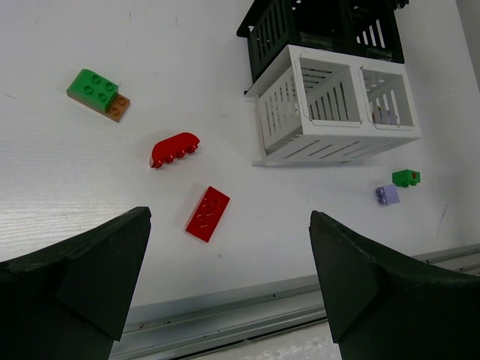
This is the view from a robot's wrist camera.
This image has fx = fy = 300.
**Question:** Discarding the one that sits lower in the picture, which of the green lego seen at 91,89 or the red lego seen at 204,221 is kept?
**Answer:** The green lego.

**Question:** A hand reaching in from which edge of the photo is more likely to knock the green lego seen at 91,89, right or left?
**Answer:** Left.

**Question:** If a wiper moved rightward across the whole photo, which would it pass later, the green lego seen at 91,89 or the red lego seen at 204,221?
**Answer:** The red lego.

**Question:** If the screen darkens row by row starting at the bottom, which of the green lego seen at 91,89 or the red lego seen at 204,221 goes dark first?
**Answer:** The red lego.

